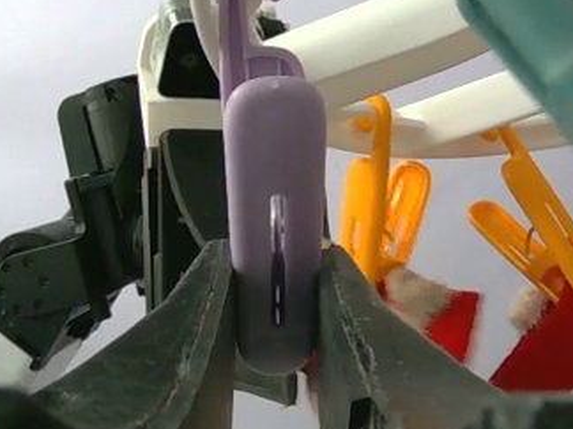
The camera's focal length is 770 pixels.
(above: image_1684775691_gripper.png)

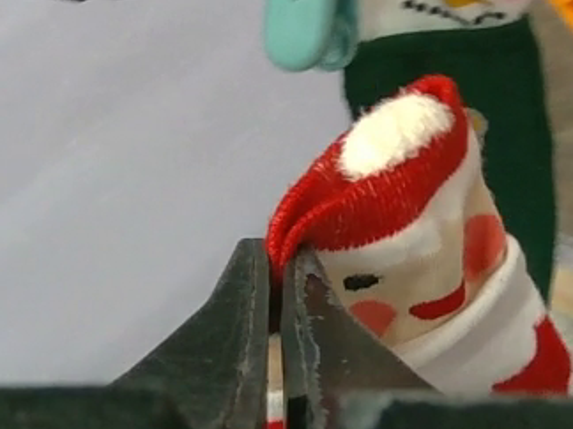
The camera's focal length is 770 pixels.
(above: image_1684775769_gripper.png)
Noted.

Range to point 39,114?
About 0.636 m.
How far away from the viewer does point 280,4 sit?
About 0.154 m.
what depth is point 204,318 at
About 0.103 m.
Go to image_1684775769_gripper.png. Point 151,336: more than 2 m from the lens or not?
No.
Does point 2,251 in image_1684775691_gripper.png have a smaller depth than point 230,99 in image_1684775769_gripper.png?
Yes.
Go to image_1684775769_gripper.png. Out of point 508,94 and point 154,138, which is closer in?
Point 508,94.
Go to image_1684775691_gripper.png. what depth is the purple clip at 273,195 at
About 0.123 m.
